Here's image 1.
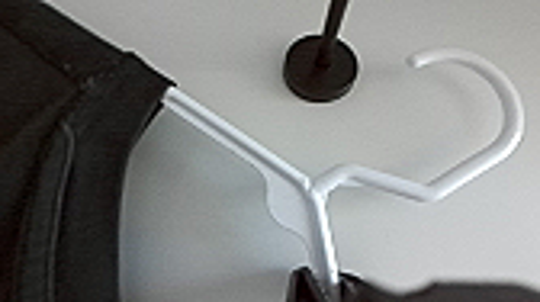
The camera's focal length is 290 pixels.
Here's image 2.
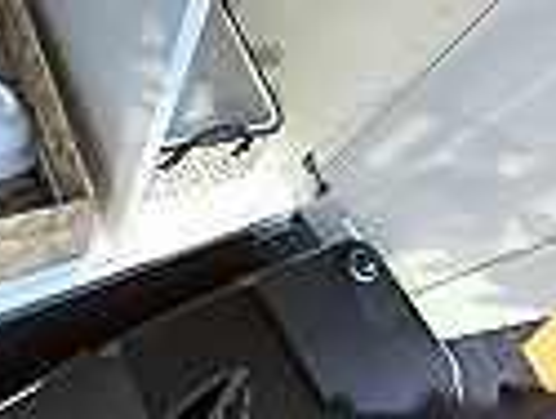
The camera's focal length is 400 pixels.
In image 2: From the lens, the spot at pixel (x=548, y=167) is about 49 cm away.
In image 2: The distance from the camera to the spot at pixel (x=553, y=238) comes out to 52 cm.
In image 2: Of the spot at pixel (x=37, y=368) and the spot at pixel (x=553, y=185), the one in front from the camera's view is the spot at pixel (x=553, y=185).
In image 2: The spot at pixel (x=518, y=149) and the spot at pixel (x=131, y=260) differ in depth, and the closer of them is the spot at pixel (x=518, y=149).
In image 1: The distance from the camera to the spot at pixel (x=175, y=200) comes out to 14 cm.
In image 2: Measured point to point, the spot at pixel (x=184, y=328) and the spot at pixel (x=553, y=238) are 51 cm apart.
